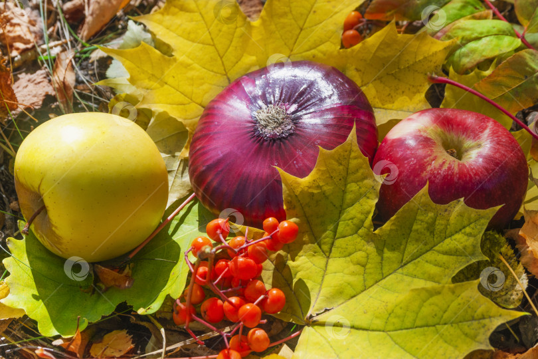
Q1. For this image, determine the depth of the red onion.
A1. 333 mm

Q2. Camera-to-yellow apple near x=90, y=184 range?
A2. 313 mm

Q3. So how far away from us is the red apple near x=452, y=163 in this picture?
A3. 321 mm

Q4. From where this photo was taken, how far away is point x=423, y=185?
A4. 322 mm

Q5. Range to point x=421, y=70?
A5. 358 mm

